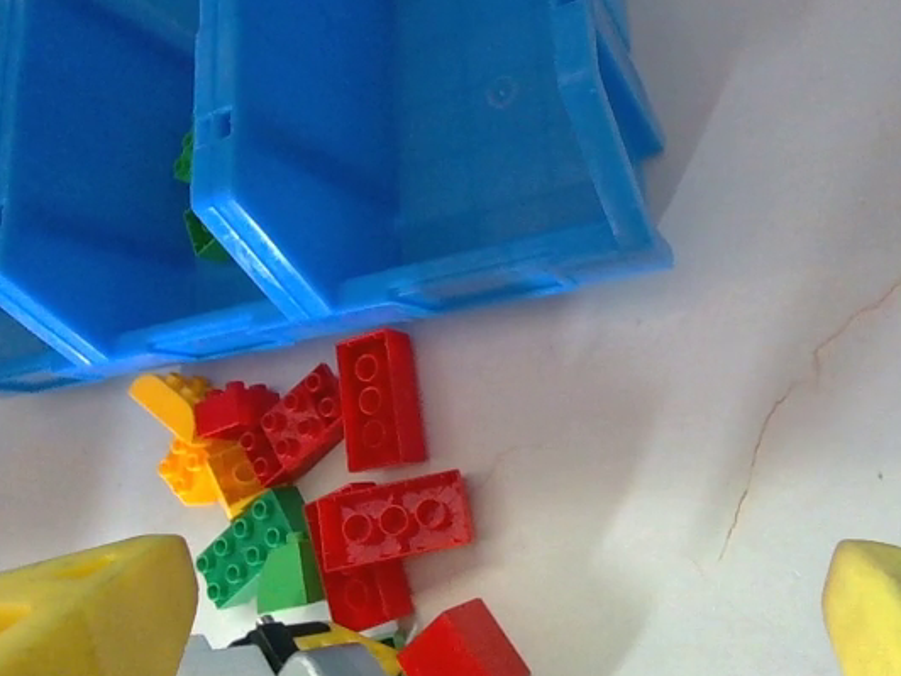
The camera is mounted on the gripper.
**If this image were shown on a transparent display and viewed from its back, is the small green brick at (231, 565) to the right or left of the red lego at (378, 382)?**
right

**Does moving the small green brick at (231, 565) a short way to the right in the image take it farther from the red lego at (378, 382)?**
no

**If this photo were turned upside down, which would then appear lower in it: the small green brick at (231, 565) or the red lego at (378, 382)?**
the red lego

